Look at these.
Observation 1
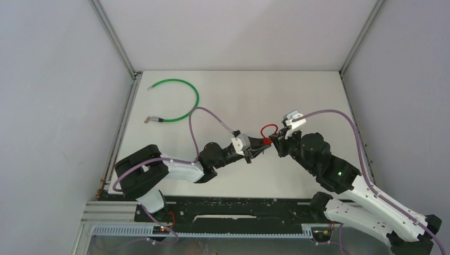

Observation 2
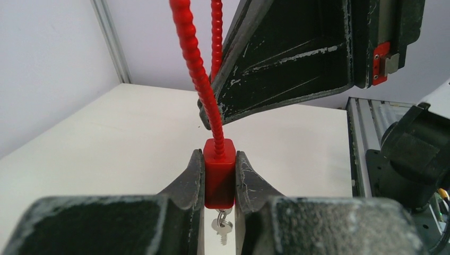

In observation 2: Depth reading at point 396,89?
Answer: 558 millimetres
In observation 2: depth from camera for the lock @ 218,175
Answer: 118 millimetres
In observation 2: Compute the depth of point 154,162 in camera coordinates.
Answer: 462 millimetres
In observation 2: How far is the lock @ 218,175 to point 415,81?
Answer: 631 millimetres
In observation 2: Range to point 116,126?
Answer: 576 millimetres
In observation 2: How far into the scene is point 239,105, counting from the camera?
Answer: 122 millimetres
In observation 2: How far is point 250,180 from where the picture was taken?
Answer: 94 millimetres
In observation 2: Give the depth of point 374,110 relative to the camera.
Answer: 550 millimetres
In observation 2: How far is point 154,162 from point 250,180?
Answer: 403 millimetres
